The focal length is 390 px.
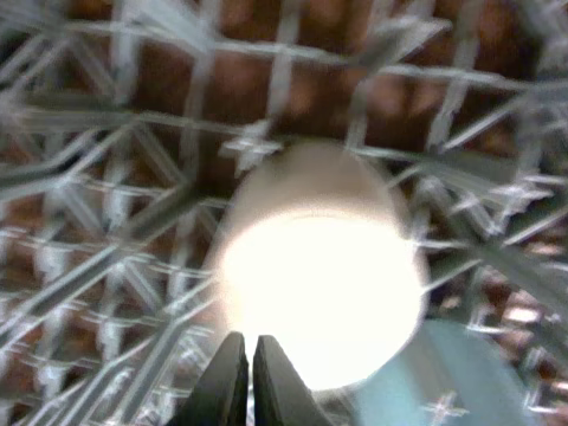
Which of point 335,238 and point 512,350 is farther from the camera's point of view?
point 512,350

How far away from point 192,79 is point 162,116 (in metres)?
0.023

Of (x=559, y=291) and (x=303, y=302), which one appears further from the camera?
(x=559, y=291)

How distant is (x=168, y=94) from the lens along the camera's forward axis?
0.605 feet

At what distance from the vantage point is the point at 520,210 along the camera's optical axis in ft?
0.645

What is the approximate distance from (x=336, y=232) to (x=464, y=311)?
12.4 centimetres

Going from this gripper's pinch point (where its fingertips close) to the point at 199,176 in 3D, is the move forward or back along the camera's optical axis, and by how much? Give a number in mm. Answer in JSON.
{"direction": "forward", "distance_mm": 101}

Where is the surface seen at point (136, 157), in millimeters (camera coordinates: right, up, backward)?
(-76, 28, -192)

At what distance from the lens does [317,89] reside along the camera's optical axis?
7.25 inches

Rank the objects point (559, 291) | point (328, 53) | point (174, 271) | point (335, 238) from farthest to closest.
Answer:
1. point (174, 271)
2. point (328, 53)
3. point (559, 291)
4. point (335, 238)

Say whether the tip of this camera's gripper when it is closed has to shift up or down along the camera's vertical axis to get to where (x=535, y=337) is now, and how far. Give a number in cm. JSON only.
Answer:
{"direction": "down", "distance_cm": 3.0}

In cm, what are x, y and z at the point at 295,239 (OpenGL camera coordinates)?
(0.3, -0.9, -12.6)

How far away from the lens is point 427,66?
0.594 feet

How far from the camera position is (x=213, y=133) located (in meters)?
0.190

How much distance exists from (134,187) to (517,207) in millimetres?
192

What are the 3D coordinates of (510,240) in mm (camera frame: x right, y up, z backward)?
(108, -13, -194)

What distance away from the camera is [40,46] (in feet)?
0.573

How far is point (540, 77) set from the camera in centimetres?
18.0

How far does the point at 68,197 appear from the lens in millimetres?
198

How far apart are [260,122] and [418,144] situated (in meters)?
0.076

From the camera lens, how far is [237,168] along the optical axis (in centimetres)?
19.5

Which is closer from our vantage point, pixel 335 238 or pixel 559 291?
pixel 335 238

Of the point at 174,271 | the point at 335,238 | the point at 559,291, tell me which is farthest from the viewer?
the point at 174,271

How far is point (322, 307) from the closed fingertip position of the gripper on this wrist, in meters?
0.039

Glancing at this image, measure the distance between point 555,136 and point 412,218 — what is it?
0.236 ft

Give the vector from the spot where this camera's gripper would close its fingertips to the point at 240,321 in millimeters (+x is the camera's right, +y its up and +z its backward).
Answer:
(-6, -3, -36)

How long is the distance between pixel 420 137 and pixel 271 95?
74 mm
